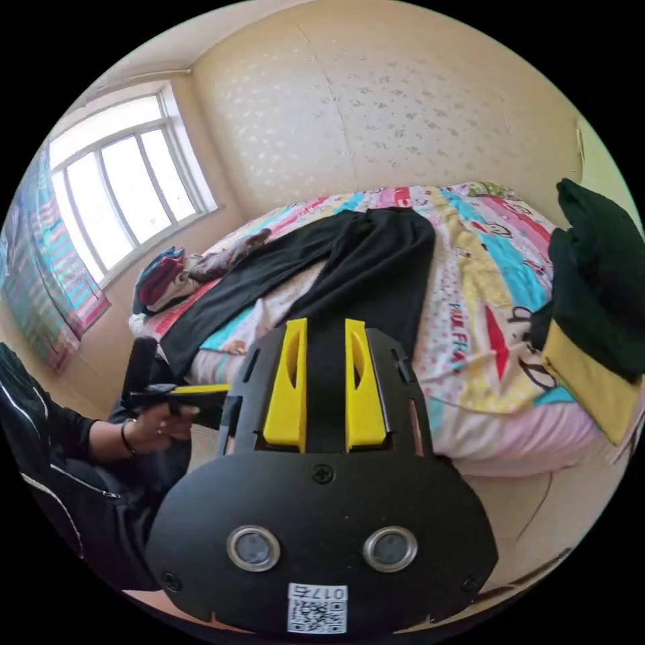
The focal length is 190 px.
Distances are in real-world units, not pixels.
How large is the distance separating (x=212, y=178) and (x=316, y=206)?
1.218 metres

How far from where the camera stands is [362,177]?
44.80 inches

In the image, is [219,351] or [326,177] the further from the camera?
[326,177]

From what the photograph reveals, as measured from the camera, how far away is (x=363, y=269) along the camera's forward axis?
1.278 feet

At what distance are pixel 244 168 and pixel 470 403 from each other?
85.41 inches

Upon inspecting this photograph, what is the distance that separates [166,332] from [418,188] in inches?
62.26

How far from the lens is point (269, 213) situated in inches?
58.31

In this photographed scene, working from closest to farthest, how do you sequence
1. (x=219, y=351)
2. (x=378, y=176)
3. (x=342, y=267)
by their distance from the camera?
(x=219, y=351) < (x=342, y=267) < (x=378, y=176)

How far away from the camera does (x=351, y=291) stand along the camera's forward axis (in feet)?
1.091

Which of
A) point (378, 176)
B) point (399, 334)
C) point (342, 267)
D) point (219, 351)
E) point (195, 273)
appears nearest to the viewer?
point (399, 334)

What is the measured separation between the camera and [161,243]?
3.508 feet

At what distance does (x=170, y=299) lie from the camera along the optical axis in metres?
0.588

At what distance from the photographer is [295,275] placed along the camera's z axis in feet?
1.520

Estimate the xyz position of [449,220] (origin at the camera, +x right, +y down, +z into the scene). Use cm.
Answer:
(45.5, -38.6, 51.5)

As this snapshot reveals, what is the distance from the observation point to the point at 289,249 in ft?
1.956

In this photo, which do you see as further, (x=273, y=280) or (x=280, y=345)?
(x=273, y=280)

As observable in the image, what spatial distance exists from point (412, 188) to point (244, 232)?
1215 millimetres

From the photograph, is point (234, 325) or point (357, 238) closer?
point (234, 325)

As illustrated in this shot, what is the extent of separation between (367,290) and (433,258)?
7.54 inches

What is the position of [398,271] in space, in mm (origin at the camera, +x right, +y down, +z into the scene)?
(153, -115, 349)

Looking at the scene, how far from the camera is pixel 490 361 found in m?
0.167

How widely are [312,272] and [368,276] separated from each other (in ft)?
0.533

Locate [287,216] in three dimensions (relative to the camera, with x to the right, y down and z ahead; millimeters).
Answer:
(-241, -773, 1153)
